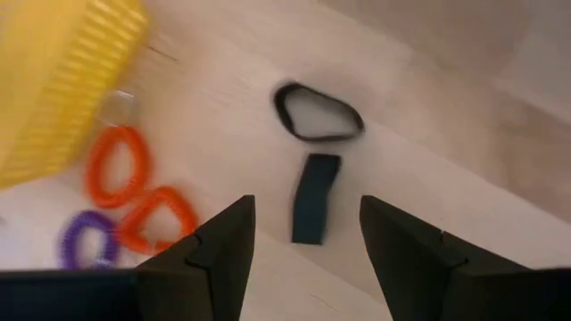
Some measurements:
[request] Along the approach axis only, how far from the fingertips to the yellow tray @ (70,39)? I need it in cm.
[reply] That'd be 5.6 centimeters.
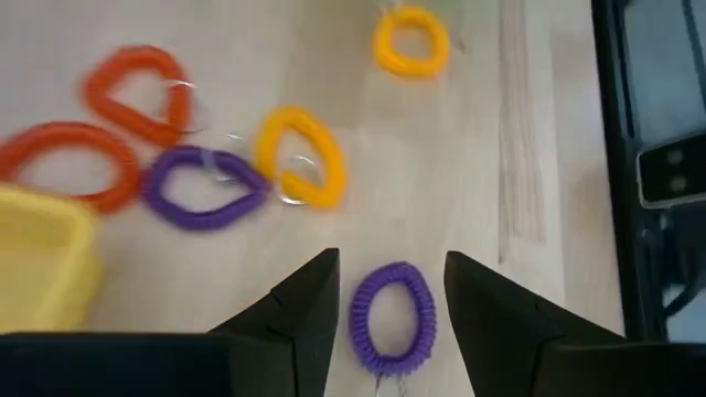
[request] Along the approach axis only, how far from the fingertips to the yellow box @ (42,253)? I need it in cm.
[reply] That'd be 4.3 centimeters.
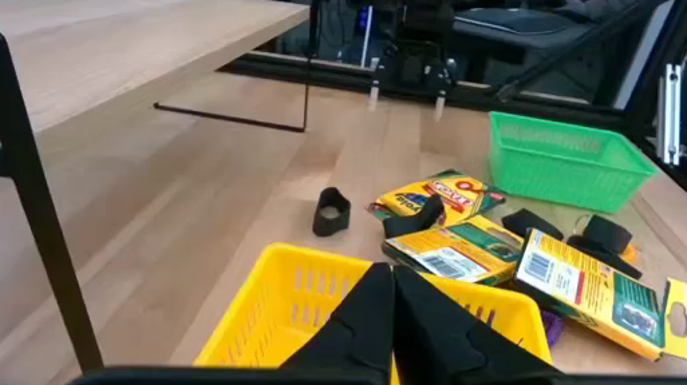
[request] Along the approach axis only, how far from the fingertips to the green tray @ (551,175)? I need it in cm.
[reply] That'd be 35.7 centimeters.
